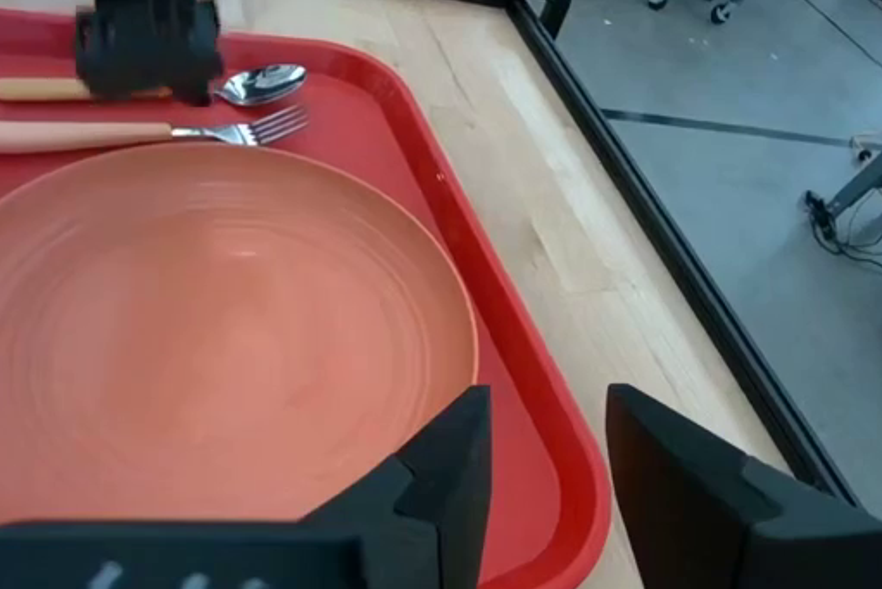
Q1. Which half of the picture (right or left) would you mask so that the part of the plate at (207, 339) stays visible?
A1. Right.

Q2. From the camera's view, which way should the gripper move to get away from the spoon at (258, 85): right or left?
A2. Right.

